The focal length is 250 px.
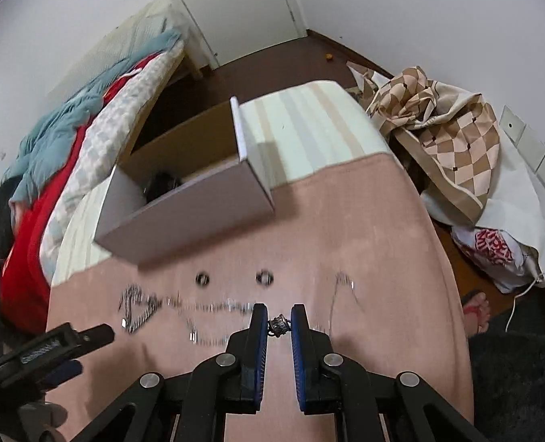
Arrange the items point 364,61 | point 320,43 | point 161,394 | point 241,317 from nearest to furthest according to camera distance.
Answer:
point 161,394 → point 241,317 → point 364,61 → point 320,43

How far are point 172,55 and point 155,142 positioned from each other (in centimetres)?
144.8

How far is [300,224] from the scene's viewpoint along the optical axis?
21.4cm

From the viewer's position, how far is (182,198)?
19.1cm

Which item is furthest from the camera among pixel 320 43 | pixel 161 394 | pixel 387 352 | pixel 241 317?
pixel 320 43

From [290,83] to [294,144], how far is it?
1.239m

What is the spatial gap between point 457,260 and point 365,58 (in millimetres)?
1189

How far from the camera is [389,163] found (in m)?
0.218

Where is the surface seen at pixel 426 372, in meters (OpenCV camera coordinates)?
(0.104, 0.098, 0.118)

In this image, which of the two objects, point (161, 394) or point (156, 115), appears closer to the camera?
point (161, 394)

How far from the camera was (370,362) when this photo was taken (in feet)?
0.450

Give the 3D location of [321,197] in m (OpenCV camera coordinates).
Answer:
(0.044, -0.022, 0.222)

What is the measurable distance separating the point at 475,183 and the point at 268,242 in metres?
0.497

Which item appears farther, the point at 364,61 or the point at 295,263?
the point at 364,61

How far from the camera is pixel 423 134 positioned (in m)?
0.546

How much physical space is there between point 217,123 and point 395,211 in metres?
0.209

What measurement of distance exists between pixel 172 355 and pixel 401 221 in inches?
9.03

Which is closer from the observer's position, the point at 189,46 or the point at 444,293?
the point at 444,293

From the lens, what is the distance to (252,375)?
64 mm

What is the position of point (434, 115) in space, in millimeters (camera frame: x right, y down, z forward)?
(420, -294, 512)

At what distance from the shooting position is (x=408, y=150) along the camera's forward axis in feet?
1.626

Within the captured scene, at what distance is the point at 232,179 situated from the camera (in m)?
0.187

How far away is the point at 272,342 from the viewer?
16.6 centimetres
